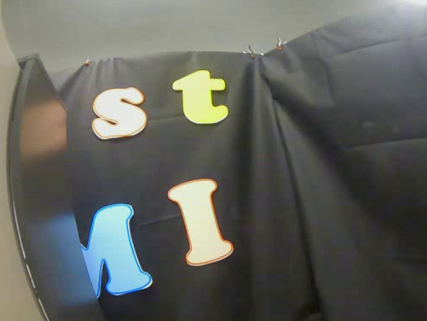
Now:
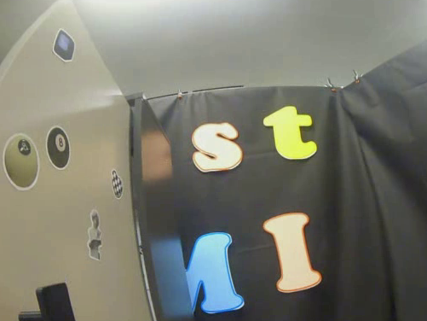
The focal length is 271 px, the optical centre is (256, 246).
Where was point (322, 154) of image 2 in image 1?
[234, 119]
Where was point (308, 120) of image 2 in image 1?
[221, 84]
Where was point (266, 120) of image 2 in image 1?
[175, 84]
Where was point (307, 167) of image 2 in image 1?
[216, 132]
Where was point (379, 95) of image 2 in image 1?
[301, 61]
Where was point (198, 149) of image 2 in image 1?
[98, 116]
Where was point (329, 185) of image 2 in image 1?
[240, 151]
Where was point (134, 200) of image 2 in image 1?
[9, 171]
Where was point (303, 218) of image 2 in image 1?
[211, 184]
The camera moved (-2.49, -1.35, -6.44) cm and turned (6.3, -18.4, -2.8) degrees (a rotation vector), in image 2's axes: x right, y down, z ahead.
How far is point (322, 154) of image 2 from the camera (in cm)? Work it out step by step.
In image 1: (234, 119)
Lens distortion: too large to triangulate
Depth: about 95.7 cm
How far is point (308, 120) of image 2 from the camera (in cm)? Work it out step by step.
In image 1: (221, 84)
Lens distortion: too large to triangulate
Depth: about 98.4 cm
